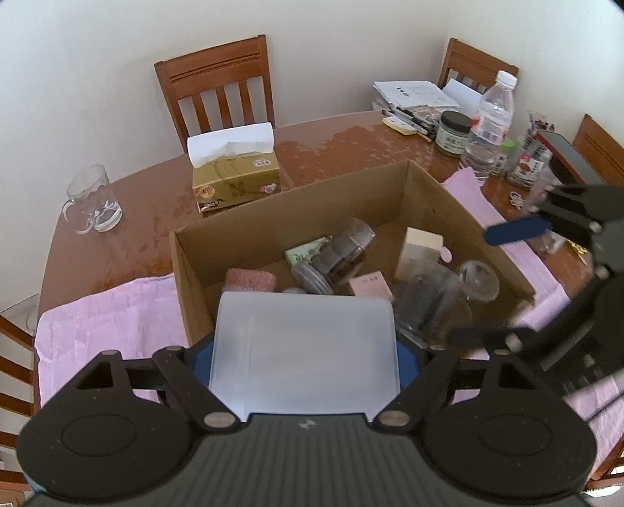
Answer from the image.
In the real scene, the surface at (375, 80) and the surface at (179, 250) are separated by 123.6 centimeters, point to point.
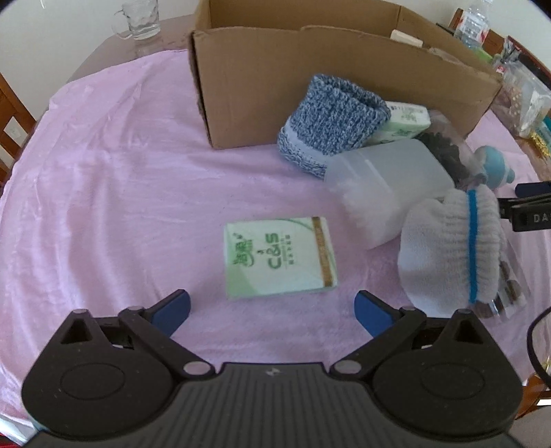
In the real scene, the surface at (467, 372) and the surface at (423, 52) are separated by 19.4 centimeters, point to point.
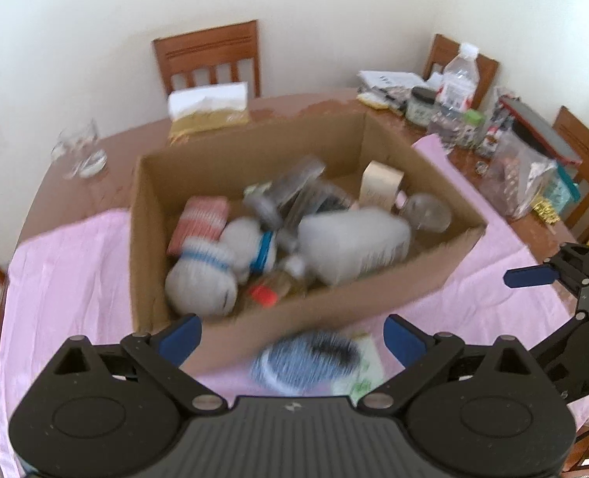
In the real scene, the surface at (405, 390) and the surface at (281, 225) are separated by 25.2 centimeters, point to point.
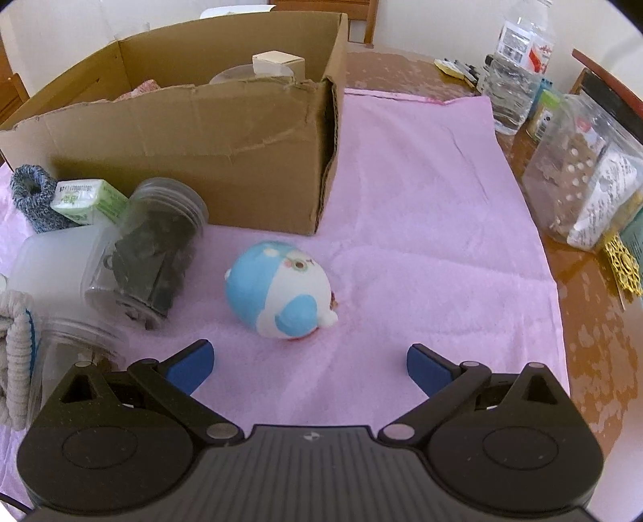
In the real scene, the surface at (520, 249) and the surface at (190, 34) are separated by 39.6 centimeters, point to point.
